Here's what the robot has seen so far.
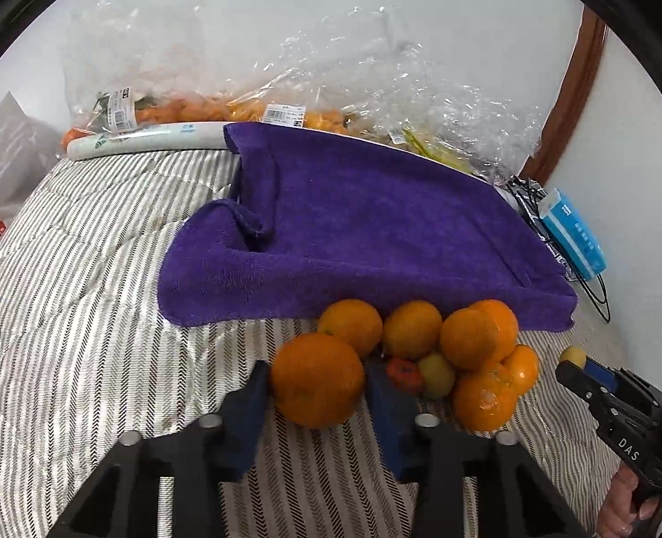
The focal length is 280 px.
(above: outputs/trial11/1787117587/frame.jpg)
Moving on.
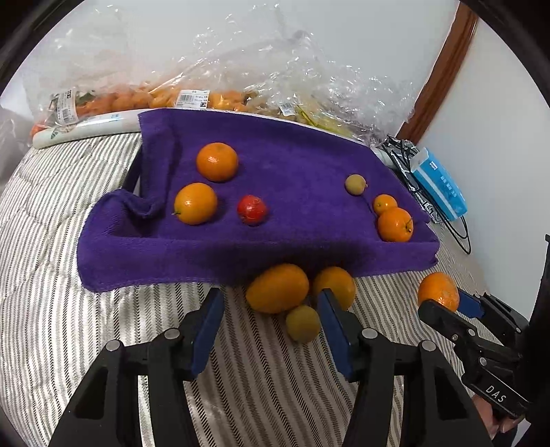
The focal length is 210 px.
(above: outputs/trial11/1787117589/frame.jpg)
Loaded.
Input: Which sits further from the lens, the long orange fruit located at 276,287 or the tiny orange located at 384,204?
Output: tiny orange
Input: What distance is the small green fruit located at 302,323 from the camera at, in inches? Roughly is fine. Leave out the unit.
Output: 5
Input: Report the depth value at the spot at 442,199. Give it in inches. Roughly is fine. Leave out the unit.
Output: 13
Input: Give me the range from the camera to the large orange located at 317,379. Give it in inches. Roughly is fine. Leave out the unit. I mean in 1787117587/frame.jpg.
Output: 4
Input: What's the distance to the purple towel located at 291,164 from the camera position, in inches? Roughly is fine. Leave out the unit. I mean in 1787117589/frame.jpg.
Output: 10
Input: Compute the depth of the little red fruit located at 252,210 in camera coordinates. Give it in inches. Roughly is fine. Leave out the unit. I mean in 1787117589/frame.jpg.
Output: 7
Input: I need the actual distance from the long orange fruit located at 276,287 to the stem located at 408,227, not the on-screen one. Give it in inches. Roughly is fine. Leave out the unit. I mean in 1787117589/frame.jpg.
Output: 7
